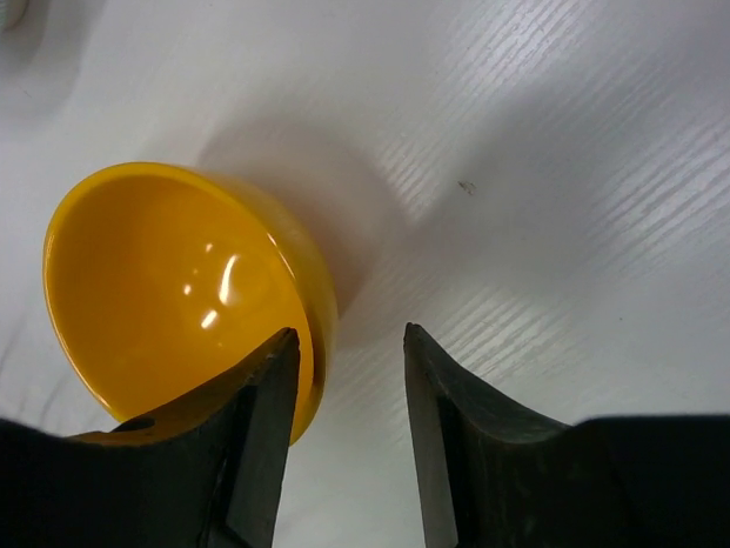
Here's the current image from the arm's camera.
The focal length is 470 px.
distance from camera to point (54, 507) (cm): 3.8
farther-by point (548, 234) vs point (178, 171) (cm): 2.7
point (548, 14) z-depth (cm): 14.3
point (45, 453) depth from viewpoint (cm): 3.7
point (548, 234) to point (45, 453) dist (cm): 15.8
